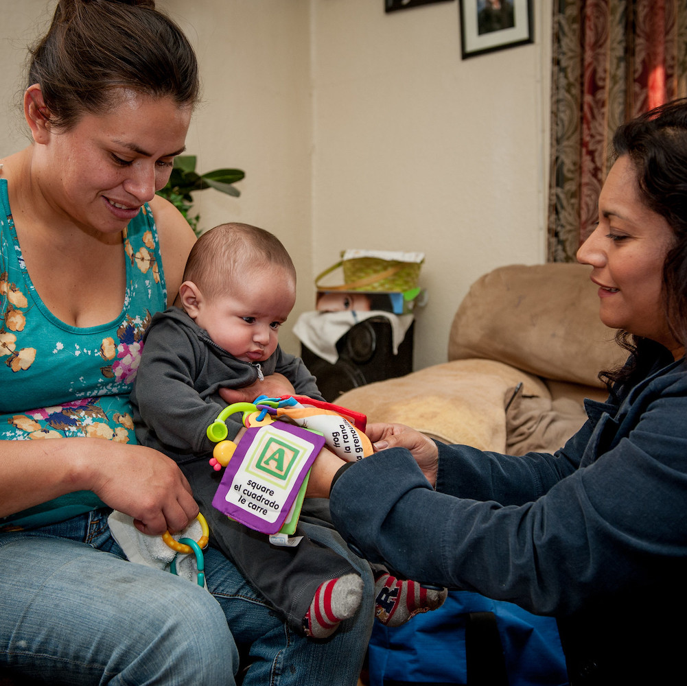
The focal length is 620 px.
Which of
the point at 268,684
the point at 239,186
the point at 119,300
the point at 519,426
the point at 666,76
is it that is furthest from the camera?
the point at 239,186

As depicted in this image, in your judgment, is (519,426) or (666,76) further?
(666,76)

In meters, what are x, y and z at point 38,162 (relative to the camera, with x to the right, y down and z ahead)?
(-0.52, -0.31, 1.05)

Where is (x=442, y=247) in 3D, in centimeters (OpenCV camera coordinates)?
(56, -54, 354)

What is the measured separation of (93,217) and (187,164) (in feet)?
5.55

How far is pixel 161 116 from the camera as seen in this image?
1004 mm

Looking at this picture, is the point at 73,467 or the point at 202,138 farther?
the point at 202,138

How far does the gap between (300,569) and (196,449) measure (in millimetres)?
256

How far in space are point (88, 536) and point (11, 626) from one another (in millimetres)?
207

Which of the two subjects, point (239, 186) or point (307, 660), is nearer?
point (307, 660)

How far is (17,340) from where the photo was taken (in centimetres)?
101

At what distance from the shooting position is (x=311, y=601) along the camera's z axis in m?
0.93

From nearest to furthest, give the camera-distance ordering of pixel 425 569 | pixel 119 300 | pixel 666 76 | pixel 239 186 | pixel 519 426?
pixel 425 569 < pixel 119 300 < pixel 519 426 < pixel 666 76 < pixel 239 186

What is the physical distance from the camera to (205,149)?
3.15m

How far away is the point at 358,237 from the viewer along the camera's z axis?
12.6ft

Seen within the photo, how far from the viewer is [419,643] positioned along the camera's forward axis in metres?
1.30

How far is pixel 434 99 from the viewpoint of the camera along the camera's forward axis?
3436 millimetres

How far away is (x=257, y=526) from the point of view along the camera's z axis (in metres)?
0.89

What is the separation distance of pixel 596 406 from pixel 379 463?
482mm

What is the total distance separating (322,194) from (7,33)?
204 cm

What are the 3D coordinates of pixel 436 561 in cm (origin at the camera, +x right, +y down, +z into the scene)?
(12, 28, 81)

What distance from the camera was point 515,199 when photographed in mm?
3266

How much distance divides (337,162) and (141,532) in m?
3.19
